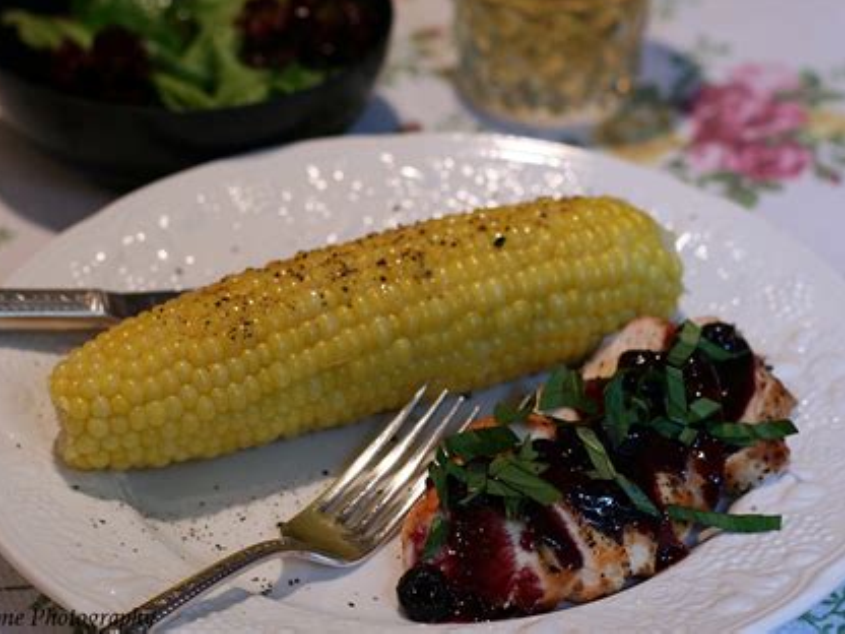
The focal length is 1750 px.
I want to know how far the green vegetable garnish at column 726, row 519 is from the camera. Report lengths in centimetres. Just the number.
45.3

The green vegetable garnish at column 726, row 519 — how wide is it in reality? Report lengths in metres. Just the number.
0.004

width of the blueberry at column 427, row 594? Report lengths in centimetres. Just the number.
1.3

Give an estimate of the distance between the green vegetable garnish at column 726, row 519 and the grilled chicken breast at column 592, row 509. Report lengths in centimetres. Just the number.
3.6

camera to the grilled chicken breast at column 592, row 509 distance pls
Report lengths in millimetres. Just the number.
447

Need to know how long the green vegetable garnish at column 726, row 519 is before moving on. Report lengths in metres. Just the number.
0.029

